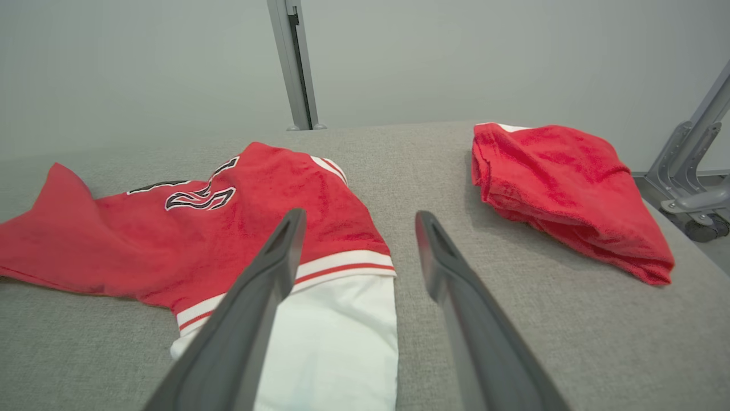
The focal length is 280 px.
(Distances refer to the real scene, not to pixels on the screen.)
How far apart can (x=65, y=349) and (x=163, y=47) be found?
64.9 cm

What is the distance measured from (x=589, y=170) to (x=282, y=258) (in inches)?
12.02

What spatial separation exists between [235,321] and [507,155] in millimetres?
268

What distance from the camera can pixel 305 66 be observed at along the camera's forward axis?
24.66 inches

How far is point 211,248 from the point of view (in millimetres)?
204

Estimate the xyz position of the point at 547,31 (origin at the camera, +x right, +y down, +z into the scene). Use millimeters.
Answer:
(391, -363, 574)

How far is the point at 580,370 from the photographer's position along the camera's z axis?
0.524 feet

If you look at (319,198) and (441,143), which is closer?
(319,198)

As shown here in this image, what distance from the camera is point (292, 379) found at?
0.157 meters

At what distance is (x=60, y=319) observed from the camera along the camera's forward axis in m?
0.194

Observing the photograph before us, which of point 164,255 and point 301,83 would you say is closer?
point 164,255

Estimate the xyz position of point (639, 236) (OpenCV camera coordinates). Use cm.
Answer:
(19.7, 2.5, 19.0)

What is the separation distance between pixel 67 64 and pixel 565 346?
3.335ft

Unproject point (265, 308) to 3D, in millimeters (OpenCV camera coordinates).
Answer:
(-24, 26, 68)

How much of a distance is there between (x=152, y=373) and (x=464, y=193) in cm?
28.5

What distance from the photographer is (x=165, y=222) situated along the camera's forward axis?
22.7 centimetres

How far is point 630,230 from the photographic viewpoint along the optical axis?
19.0 cm

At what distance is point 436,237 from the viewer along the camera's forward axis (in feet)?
0.301

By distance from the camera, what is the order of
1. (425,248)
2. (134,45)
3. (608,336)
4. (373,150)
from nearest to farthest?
(425,248) < (608,336) < (373,150) < (134,45)

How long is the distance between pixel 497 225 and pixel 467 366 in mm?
207

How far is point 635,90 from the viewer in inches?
25.39

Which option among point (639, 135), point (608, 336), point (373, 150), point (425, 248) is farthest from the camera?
point (639, 135)

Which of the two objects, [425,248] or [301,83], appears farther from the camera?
[301,83]
